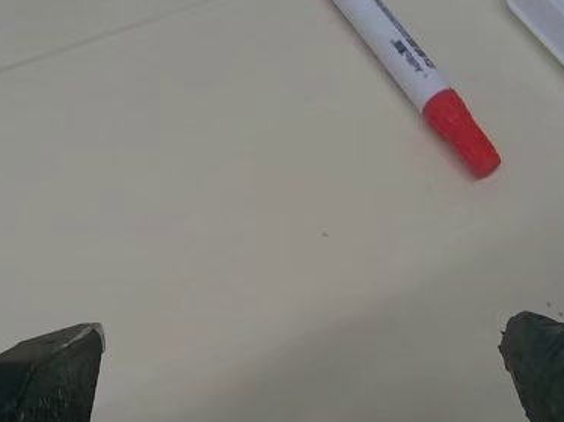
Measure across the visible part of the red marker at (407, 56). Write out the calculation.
Physical span ≈ 1.4 cm
Edges: (388, 72), (419, 47)
Apparent span = √((419 - 388)² + (72 - 47)²) = 40 px
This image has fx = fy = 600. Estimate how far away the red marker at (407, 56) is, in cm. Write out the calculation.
Distance from the camera = focal length × physical span / apparent span = 600 × 1.4 / 40 = 21.0 cm
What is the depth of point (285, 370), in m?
0.16
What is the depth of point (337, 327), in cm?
16.9
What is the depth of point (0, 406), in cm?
6.8
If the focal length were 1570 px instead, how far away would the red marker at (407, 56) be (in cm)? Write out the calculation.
Distance from the camera = focal length × physical span / apparent span = 1570 × 1.4 / 40 = 55.0 cm
